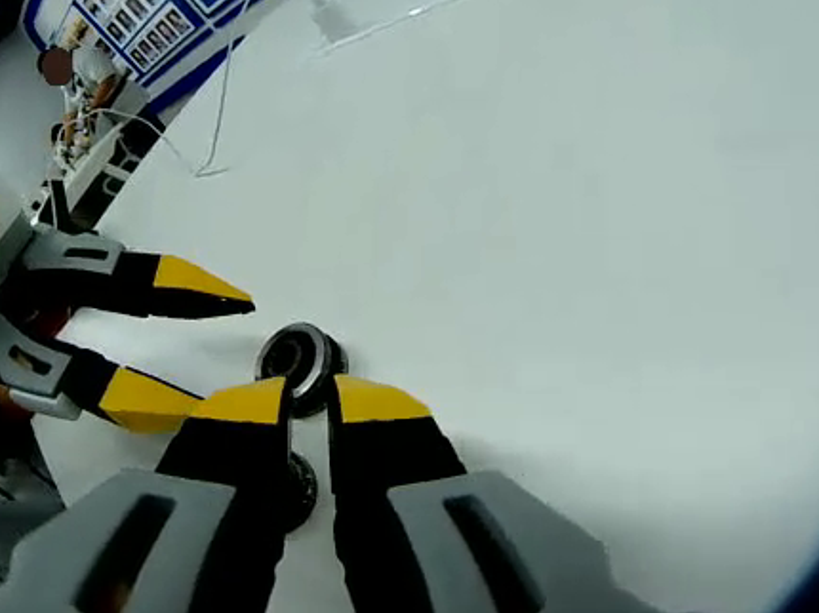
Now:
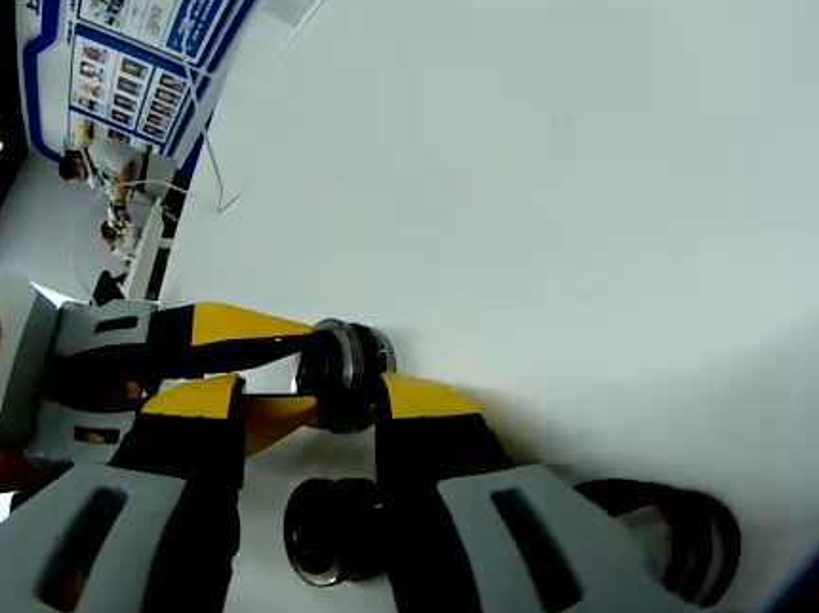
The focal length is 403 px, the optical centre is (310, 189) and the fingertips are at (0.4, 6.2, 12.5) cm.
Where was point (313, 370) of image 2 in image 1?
[283, 356]
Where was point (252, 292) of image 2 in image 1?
[203, 250]
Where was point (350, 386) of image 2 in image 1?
[314, 382]
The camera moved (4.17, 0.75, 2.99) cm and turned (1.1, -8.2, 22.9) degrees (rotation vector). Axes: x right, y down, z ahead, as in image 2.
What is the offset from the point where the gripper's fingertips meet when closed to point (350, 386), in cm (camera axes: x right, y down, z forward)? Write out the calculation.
Same point in image 1: (314, 382)
Lens distortion: large, but it has little effect on this depth
With the camera's turn undone = (314, 382) rotated by (-1.1, 8.2, -22.9) degrees = (450, 367)
Shift in x = 450 - 350 = 100 px
Pixels from centre = 450 - 310 = 140 px
Depth = (focal length * move right - pixels from centre * move ahead) / shift = (403 * 4.17 - 140 * 2.99) / 100 = (1680.51 - 418.6) / 100 = 1261.91 / 100 = 12.6 cm
Right of the camera ~ 1.4 cm
Down from the camera ~ 6.8 cm
From the fingertips = (right, down, depth) - fingertips = (1.4, 6.8, 12.6) - (0.4, 6.2, 12.5) = (1.0, 0.6, 0.1) cm
Between the fingers? yes
